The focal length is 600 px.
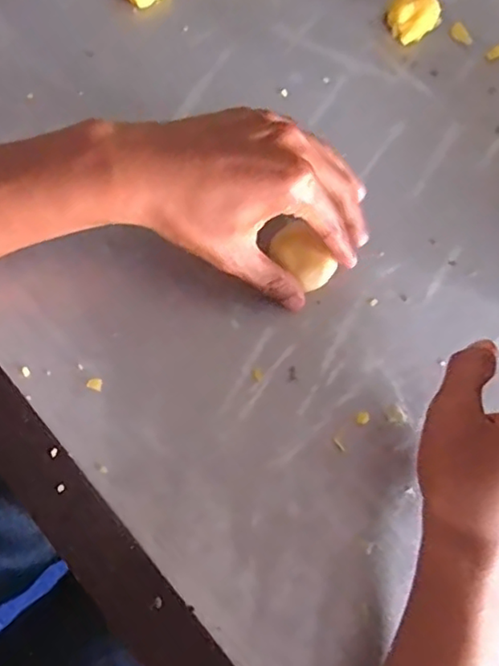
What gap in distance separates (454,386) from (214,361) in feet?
0.413

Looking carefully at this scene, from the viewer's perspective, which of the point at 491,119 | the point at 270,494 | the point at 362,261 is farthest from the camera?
the point at 491,119

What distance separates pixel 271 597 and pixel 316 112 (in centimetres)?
30.1

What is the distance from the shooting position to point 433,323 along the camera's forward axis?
0.384m

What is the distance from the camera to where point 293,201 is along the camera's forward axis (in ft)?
1.003

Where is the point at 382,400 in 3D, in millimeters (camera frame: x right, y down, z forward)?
(75, 40, 364)

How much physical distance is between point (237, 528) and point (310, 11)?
1.144 feet

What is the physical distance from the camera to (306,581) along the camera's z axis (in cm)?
32.6

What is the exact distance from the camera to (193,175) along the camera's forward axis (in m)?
0.293

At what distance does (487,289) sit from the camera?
1.300 feet

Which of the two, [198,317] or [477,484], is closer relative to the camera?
[477,484]

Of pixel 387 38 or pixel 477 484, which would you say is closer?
pixel 477 484

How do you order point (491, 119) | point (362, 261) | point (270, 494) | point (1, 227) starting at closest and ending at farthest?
point (1, 227) < point (270, 494) < point (362, 261) < point (491, 119)

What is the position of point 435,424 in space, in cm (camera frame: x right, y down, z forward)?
(8.8, 4.5, 30.9)

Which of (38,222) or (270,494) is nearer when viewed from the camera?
(38,222)

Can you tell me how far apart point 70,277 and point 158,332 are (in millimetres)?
63

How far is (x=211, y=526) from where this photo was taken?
0.322 meters

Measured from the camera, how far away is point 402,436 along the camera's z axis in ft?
1.178

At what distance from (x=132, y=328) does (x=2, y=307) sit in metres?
0.078

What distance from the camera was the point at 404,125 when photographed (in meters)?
0.416

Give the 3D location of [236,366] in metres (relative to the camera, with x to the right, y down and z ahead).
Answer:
(-0.009, 0.020, 0.352)

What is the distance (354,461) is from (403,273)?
12.2cm

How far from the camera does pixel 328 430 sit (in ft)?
1.152
